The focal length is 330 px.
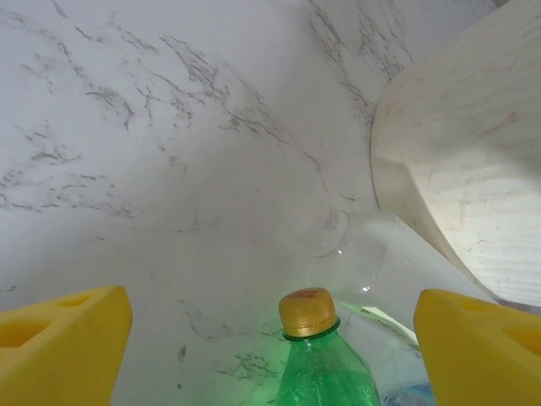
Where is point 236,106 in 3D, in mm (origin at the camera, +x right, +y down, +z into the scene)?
(-21, -61, 212)

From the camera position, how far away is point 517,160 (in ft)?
0.568

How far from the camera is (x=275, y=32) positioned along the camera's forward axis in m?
0.237

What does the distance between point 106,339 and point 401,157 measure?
0.219 metres

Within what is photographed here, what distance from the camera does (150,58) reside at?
188 mm

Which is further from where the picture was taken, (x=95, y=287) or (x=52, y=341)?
(x=95, y=287)

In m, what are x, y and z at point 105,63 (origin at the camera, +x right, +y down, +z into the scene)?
(-0.088, -0.073, 0.175)

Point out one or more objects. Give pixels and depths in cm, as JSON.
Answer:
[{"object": "green bottle", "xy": [325, 375], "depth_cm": 16.8}]

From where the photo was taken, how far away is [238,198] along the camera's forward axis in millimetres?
205

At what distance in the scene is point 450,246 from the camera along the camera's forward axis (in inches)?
8.87

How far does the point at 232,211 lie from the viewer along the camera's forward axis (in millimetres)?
202

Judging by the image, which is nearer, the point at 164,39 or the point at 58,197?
the point at 58,197

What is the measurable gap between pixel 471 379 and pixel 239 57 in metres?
0.209

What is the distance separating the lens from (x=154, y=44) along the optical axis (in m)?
0.190

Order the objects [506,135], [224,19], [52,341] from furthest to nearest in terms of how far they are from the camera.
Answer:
[224,19], [506,135], [52,341]

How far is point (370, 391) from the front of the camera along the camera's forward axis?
0.173 metres

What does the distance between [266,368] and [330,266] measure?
0.073 meters

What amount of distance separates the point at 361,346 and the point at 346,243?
95 millimetres
